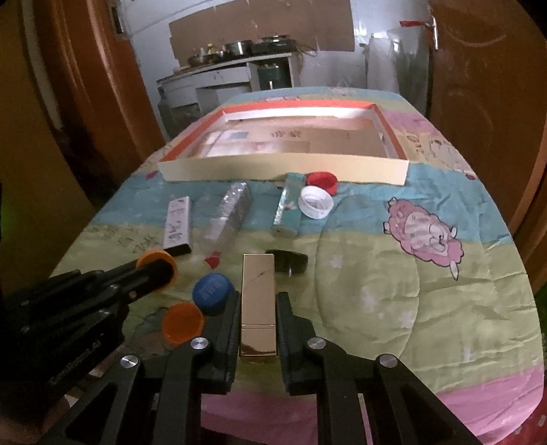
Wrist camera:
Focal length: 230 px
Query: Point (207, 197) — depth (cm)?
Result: 25.0
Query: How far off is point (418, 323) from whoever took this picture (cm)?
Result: 12.0
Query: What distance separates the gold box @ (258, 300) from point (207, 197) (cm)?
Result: 16.8
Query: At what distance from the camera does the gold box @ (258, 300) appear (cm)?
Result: 11.0
